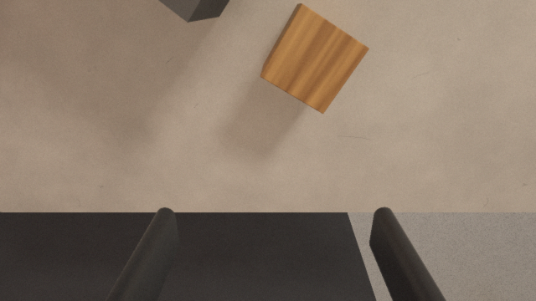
nearest to the jaws — the surface at (190, 6) or the surface at (48, 92)? Answer in a sentence.
Answer: Between the surface at (190, 6) and the surface at (48, 92), the end effector is closest to the surface at (190, 6).
To grab the cube at (312, 58), do I steer left or right? Answer in a sentence.
Answer: Relative to the gripper, the cube at (312, 58) is on the right.
How far must the fingertips go to be at the surface at (199, 157)? Answer in a sentence.
Answer: The separation between the fingertips and the surface at (199, 157) measures 8.3 cm.
What distance along the pointing axis separates the jaws from the cube at (312, 58)? Answer in a sentence.
Answer: Only counting the approach direction, the cube at (312, 58) is forward of the fingertip plane by 3.4 cm.
How far above or below the gripper's pointing line does the cube at (312, 58) sit in the in-hand camera? Answer in a sentence.
Answer: According to the wrist camera, the cube at (312, 58) sits relative to the claw's center line at 6.1 cm up.
